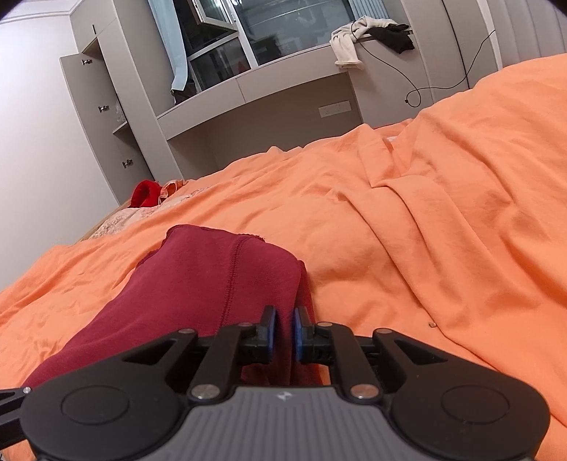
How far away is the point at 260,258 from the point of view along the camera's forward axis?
19.1 cm

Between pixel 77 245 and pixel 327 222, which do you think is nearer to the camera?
pixel 327 222

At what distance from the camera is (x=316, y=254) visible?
25.7cm

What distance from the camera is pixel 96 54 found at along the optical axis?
1645mm

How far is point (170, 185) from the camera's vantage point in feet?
4.427

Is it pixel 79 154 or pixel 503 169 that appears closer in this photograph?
pixel 503 169

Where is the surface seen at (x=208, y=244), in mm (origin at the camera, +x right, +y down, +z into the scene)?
(-62, 11, 219)

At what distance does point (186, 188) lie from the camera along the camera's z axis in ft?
4.129

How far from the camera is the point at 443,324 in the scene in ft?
0.504

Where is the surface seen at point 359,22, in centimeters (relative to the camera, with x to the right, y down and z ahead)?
(48.3, -135.8, 131.7)

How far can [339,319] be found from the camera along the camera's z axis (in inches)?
7.84

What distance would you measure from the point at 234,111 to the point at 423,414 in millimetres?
2387

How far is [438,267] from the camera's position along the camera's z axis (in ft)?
0.612

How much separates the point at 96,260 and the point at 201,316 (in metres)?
0.570

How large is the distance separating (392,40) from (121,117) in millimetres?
2186

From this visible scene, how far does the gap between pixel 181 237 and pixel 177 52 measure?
7.518 feet

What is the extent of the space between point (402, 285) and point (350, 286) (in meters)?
0.047

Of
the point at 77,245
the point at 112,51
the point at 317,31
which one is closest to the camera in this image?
the point at 77,245

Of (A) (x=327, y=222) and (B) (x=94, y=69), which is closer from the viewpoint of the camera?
(A) (x=327, y=222)

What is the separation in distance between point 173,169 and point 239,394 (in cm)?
213.4

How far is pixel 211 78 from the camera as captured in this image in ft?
7.344

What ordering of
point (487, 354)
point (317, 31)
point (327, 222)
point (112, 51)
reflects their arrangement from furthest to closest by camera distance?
point (317, 31) → point (112, 51) → point (327, 222) → point (487, 354)

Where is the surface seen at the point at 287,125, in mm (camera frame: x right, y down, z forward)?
(33, -870, 2131)
